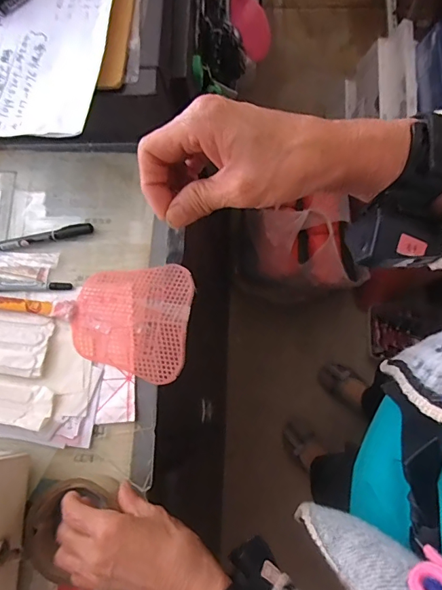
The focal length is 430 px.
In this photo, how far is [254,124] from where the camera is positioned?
0.249 metres

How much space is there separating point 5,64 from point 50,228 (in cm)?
16.9

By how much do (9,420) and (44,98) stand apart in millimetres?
329

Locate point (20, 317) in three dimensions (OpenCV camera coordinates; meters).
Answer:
(-0.219, 0.026, 0.489)

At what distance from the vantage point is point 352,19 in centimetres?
153.3

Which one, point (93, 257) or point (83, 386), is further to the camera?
point (93, 257)

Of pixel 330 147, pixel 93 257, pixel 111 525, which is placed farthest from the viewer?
pixel 93 257

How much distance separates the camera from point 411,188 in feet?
0.890

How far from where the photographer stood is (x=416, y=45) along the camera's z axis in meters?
1.003

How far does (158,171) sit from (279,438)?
1.049 m

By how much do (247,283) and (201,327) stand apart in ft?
0.731

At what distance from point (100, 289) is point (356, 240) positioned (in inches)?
12.29

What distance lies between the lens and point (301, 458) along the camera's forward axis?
3.648 ft

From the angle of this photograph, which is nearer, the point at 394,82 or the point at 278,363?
the point at 394,82

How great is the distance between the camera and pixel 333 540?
320 mm

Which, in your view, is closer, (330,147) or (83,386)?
(330,147)

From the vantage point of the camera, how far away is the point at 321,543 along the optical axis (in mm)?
335

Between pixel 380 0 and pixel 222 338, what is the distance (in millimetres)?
1319

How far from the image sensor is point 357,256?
0.278 m

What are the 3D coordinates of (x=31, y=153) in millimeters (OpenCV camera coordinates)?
(-232, -172, 561)

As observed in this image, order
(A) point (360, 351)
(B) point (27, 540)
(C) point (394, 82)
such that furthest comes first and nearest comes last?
(A) point (360, 351) > (C) point (394, 82) > (B) point (27, 540)

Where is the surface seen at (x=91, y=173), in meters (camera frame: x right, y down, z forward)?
(-0.155, -0.144, 0.546)

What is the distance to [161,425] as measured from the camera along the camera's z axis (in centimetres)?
114.5
